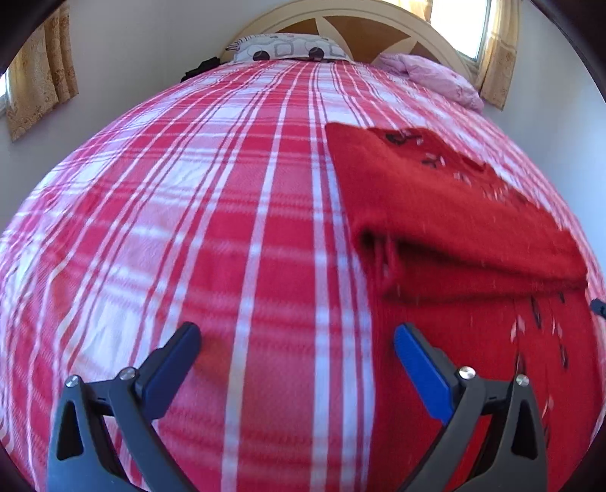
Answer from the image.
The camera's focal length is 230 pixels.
distance camera the point at x=157, y=425
approximately 7.7 centimeters
How far is it from the point at x=334, y=96 over to the point at x=154, y=166?
approximately 36.5 centimeters
distance from camera to the point at x=154, y=166?
approximately 20.4 centimeters
Tell me the distance from the camera to the point at x=334, y=96.
approximately 37.6 centimeters
How far is the point at x=119, y=191 from where the picture was taken?
approximately 17.7 centimeters
